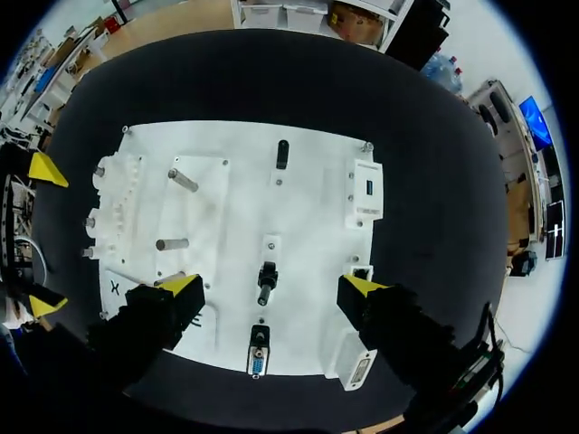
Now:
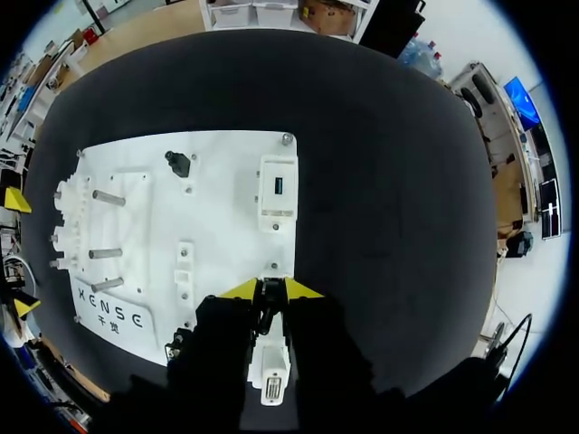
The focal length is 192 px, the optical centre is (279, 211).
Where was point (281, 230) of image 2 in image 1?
[364, 227]
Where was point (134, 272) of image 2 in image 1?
[203, 266]
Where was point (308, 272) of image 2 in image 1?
[377, 265]
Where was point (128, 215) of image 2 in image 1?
[200, 202]
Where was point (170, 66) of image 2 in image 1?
[235, 55]
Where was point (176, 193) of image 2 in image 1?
[262, 183]
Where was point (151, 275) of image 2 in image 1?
[225, 268]
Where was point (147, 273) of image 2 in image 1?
[219, 267]
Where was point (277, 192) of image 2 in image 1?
[368, 193]
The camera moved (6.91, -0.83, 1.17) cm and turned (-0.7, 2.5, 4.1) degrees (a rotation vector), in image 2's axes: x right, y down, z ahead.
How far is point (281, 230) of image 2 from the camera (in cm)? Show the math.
In image 1: (364, 227)
Lens distortion: too large to triangulate
Estimated depth ~ 15.7 cm
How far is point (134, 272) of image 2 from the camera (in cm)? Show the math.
In image 1: (203, 266)
Lens distortion: too large to triangulate
Estimated depth ~ 13.8 cm
